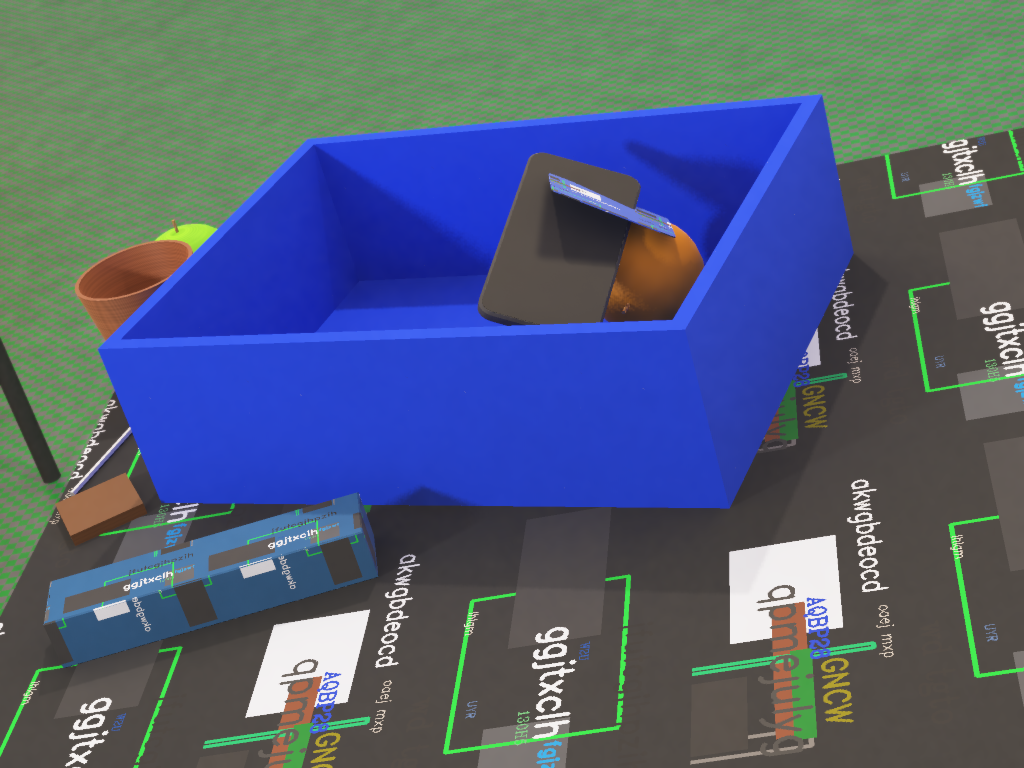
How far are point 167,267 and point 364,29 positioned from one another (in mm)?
3115

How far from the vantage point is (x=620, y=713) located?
1014 mm

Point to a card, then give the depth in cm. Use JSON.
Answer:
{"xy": [610, 205], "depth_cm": 129.4}

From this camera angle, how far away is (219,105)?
4326 mm

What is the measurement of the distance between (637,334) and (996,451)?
0.707 feet

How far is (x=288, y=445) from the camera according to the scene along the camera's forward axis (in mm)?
1252

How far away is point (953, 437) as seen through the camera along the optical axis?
1.149 m

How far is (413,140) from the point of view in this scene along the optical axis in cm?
144.7

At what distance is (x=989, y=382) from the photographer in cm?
118.9

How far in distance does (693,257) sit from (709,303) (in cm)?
18.8

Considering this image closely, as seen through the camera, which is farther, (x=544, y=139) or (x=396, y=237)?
(x=396, y=237)

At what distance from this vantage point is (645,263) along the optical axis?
1.293 metres

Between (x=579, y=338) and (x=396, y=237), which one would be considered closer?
(x=579, y=338)

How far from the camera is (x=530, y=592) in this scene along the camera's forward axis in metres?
1.126

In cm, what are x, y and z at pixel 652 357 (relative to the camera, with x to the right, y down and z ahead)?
(7.8, -1.5, 110.8)

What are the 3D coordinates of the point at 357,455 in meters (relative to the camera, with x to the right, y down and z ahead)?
(-0.096, 0.044, 1.234)

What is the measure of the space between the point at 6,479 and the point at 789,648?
7.364 feet

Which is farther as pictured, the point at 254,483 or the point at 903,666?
the point at 254,483

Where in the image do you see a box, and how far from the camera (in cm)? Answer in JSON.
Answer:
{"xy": [210, 580], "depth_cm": 116.7}
